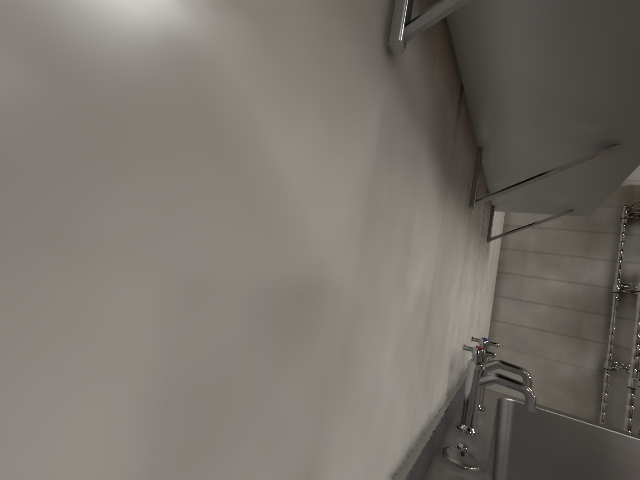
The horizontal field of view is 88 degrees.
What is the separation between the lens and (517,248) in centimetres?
204.2

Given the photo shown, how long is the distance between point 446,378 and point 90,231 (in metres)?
0.793

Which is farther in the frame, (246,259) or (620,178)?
(620,178)

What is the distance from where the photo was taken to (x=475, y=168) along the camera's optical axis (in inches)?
28.76

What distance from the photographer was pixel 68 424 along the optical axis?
0.320ft

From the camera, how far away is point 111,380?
107 mm

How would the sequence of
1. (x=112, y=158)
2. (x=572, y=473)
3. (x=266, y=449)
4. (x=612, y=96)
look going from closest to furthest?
(x=112, y=158) → (x=266, y=449) → (x=612, y=96) → (x=572, y=473)

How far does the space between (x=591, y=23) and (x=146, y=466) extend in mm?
548

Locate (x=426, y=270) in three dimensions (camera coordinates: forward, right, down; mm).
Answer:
(460, 148, 42)

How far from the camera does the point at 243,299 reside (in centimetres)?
15.5

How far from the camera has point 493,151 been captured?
0.746m

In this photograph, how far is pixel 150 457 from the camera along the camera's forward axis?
12.2cm

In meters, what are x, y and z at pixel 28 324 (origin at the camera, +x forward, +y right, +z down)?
(0.087, -0.076, 0.022)

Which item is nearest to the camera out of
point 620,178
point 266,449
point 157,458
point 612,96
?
point 157,458

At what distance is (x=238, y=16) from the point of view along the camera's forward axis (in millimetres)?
134

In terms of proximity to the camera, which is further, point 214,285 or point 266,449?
point 266,449

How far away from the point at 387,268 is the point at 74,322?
26.4 centimetres

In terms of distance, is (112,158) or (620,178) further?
(620,178)

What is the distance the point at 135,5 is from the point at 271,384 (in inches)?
6.81

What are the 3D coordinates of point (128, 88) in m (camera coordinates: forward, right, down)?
(0.101, -0.059, -0.046)

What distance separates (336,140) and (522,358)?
2.235 meters

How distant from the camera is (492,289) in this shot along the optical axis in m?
1.876

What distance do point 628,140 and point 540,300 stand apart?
162.4 cm
